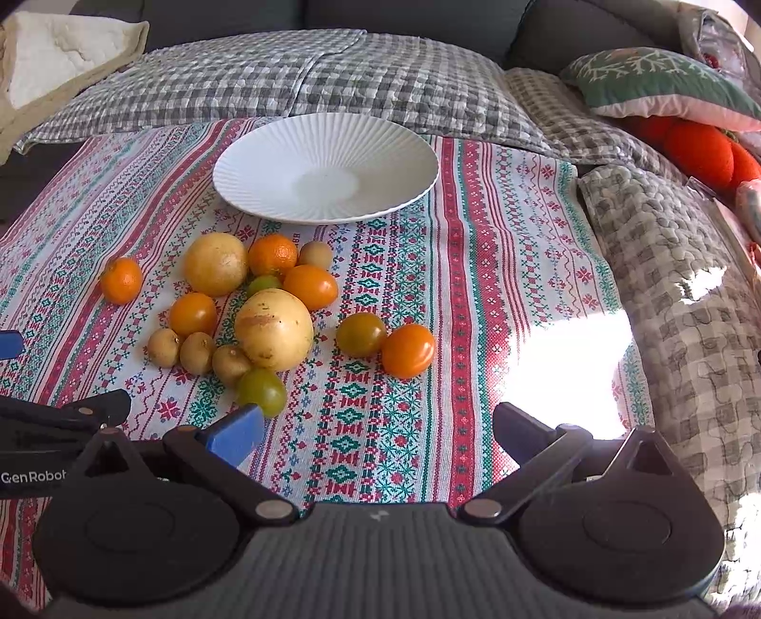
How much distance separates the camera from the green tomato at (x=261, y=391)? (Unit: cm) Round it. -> 19 cm
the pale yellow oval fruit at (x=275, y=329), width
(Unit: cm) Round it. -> 5 cm
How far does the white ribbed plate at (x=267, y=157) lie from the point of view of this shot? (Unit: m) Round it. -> 0.32 m
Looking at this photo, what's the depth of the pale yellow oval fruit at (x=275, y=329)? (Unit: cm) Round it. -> 19 cm
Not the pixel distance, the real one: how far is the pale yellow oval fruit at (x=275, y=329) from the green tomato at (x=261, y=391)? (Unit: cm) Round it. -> 4 cm
